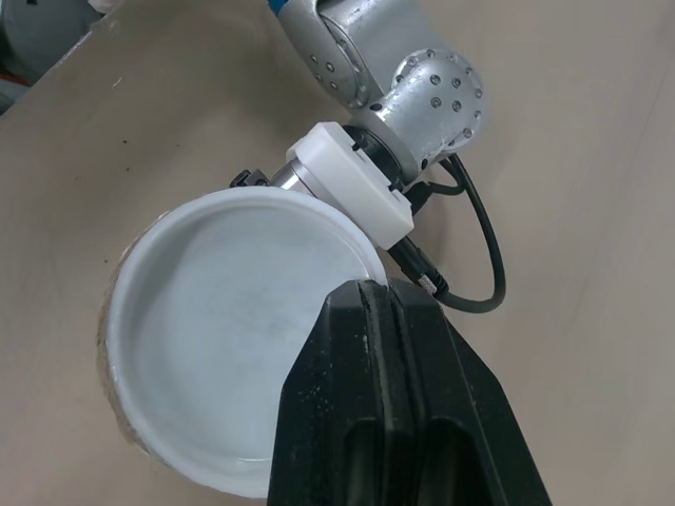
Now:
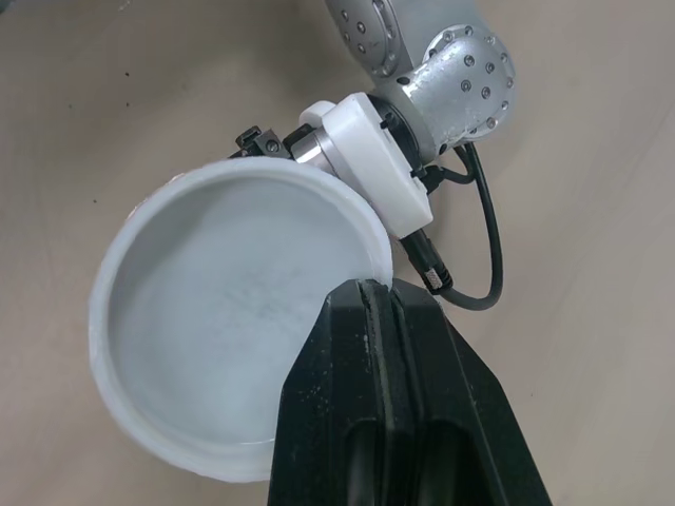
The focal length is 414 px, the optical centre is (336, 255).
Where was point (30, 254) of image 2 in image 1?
[49, 317]
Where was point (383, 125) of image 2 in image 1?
[355, 147]
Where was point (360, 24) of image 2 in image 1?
[328, 64]
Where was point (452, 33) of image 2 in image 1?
[416, 58]
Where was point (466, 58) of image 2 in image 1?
[432, 78]
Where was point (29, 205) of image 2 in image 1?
[45, 271]
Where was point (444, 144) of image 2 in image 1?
[425, 160]
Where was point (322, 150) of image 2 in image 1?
[298, 177]
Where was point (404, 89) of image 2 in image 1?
[378, 114]
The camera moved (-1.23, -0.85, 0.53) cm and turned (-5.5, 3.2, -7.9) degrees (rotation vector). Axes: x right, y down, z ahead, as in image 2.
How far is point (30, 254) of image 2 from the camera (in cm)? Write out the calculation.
Same point in image 1: (49, 317)
Lens distortion: small
Without the rotation = (49, 317) rotated by (5.5, -3.2, 7.9) degrees = (12, 236)
Disparity in x = 12 − 30 = -18 px
Pixels from centre = 12 − 336 = -324 px
Depth = (focal length × move right − pixels from centre × move ahead) ÷ disparity = (414 × (-1.23) − (-324) × 0.53) ÷ (-18) = (-509.22 − (-171.72)) ÷ (-18) = -337.5 ÷ (-18) = 18.8 cm
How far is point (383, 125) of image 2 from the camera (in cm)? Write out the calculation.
Same point in image 1: (355, 147)
Lens distortion: small
Without the rotation = (355, 147) rotated by (5.5, -3.2, 7.9) degrees = (350, 106)
Disparity in x = 350 − 383 = -33 px
Pixels from centre = 350 − 336 = 14 px
Depth = (focal length × move right − pixels from centre × move ahead) ÷ disparity = (414 × (-1.23) − 14 × 0.53) ÷ (-33) = (-509.22 − 7.42) ÷ (-33) = -516.64 ÷ (-33) = 15.7 cm
